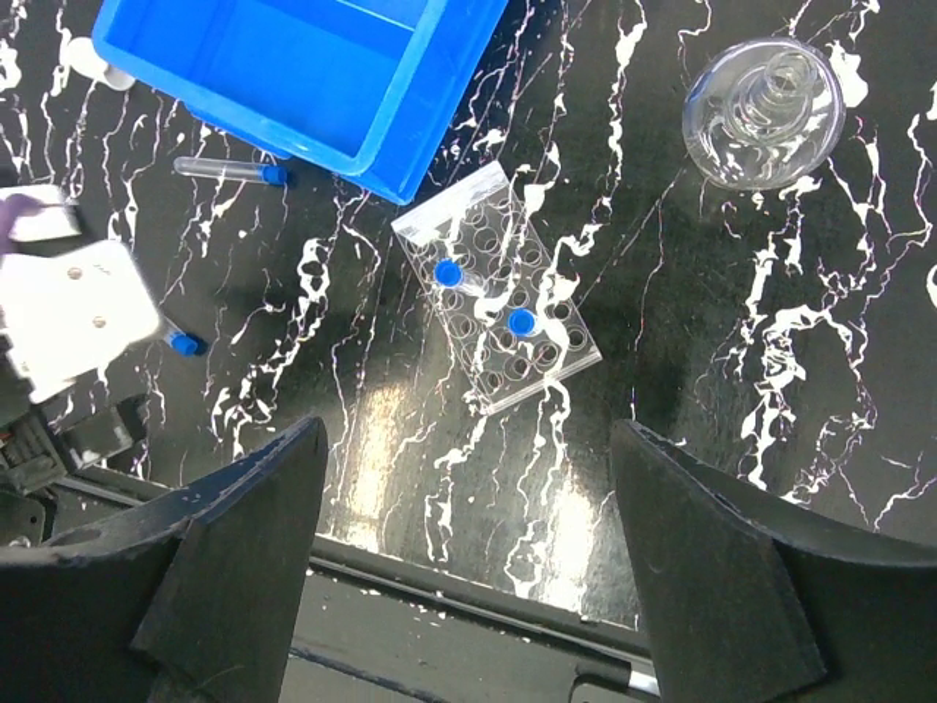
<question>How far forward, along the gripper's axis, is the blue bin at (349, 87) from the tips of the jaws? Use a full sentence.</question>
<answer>To be level with the blue bin at (349, 87), the gripper must still advance 31.1 centimeters.</answer>
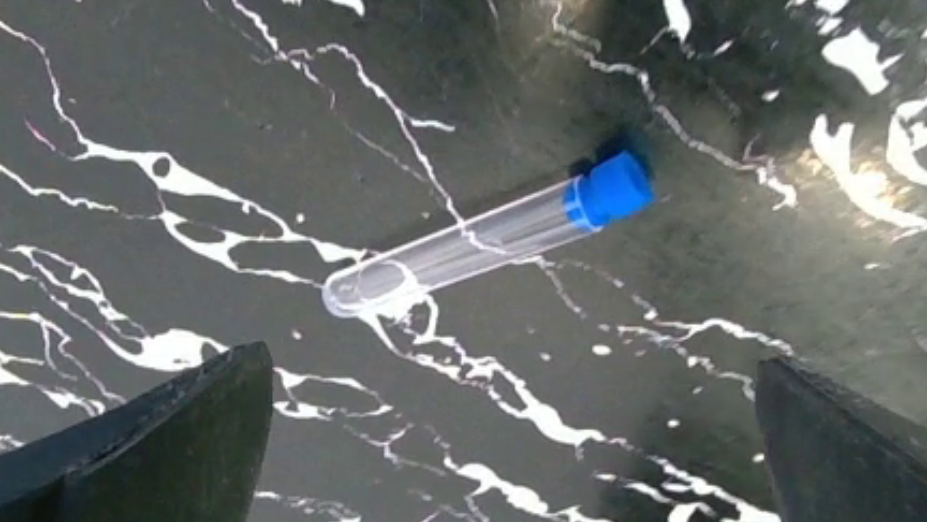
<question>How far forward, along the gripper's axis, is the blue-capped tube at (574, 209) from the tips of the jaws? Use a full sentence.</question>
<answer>To be level with the blue-capped tube at (574, 209), the gripper must still advance 4.5 centimeters.</answer>
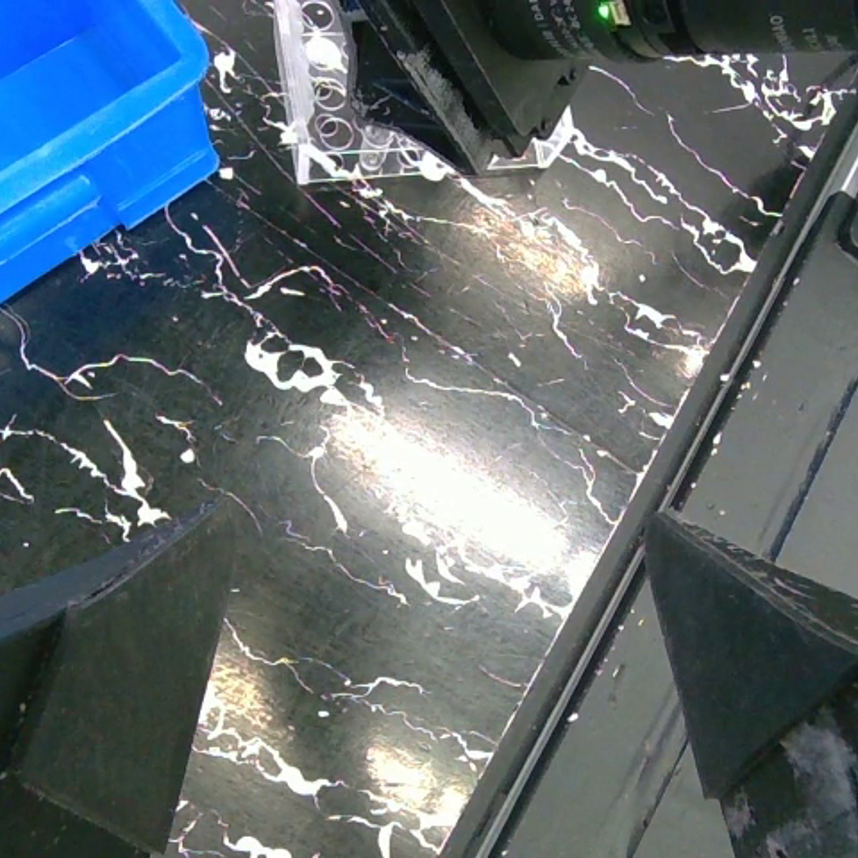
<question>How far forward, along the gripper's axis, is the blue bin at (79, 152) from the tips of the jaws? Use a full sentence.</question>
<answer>To be level with the blue bin at (79, 152), the gripper must still advance 14.5 centimeters.</answer>
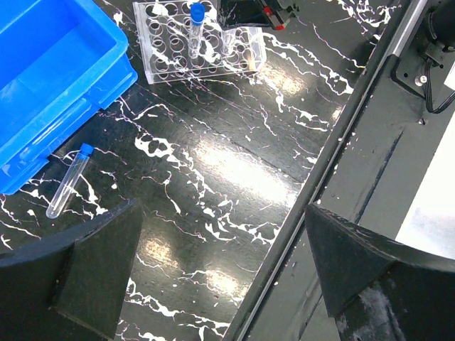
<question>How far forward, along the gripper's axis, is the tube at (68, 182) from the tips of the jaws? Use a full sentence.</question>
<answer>To be level with the tube at (68, 182), the gripper must still advance 10.3 centimeters.</answer>
